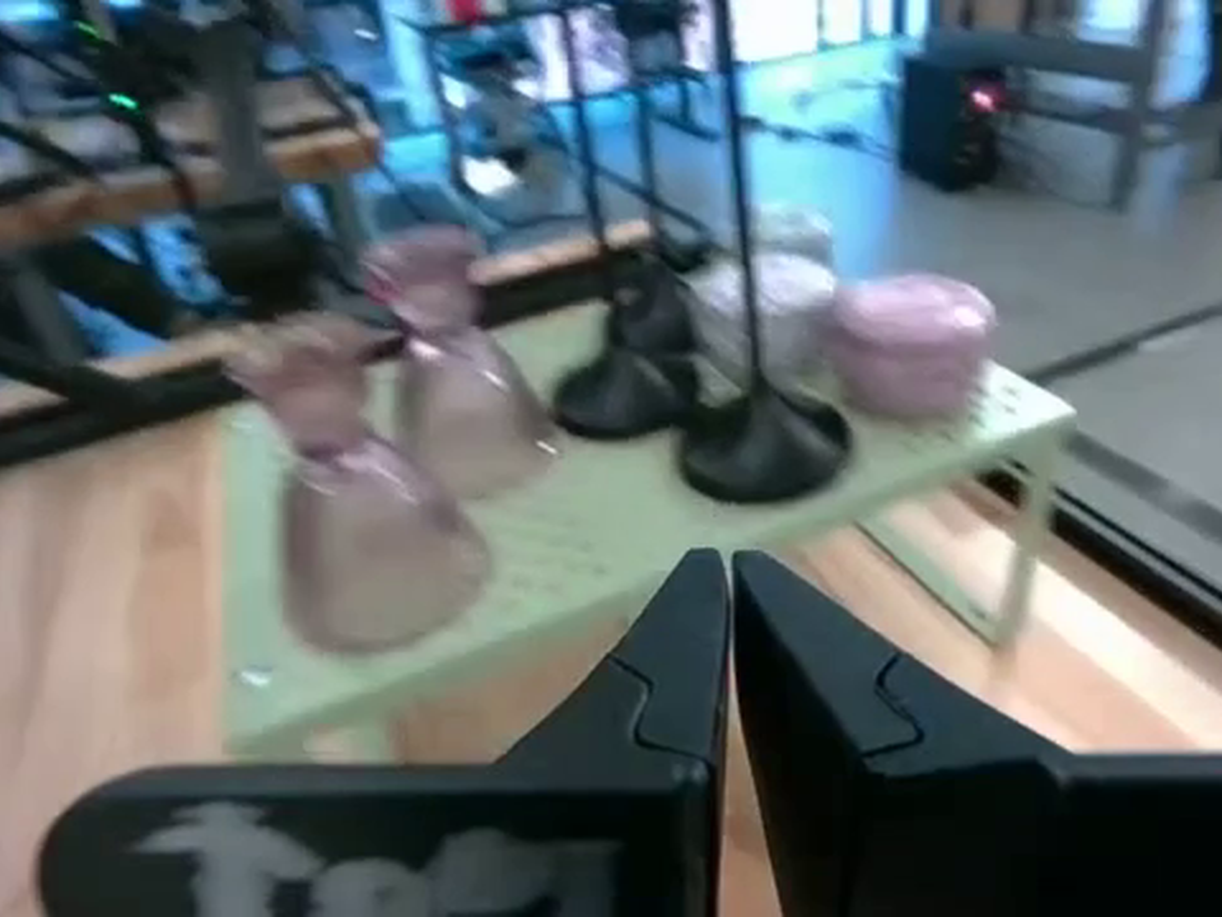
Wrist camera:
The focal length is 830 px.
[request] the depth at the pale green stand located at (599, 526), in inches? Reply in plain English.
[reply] The pale green stand located at (599, 526) appears at a camera distance of 11.6 in.
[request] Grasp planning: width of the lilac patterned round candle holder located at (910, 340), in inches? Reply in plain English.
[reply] The true width of the lilac patterned round candle holder located at (910, 340) is 2.3 in.
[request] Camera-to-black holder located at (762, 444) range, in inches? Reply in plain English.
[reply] The range from the camera to the black holder located at (762, 444) is 11.8 in.
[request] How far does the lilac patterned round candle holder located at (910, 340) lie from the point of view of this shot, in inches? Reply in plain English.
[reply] Looking through the camera, the lilac patterned round candle holder located at (910, 340) is about 12.1 in away.
